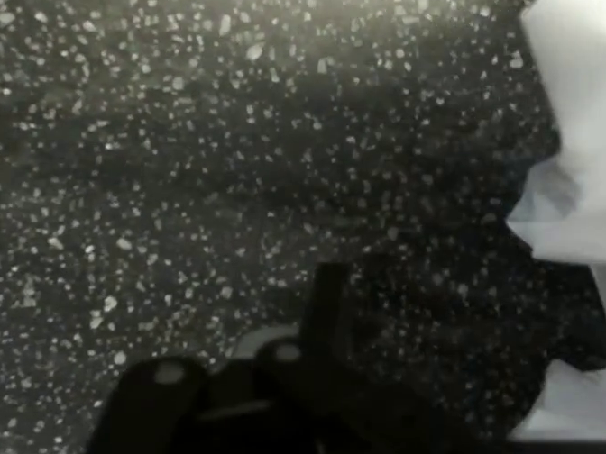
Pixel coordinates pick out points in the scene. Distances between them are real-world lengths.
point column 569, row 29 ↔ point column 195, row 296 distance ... 13 cm.
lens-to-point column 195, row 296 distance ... 20 cm.
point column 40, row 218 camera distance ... 20 cm.
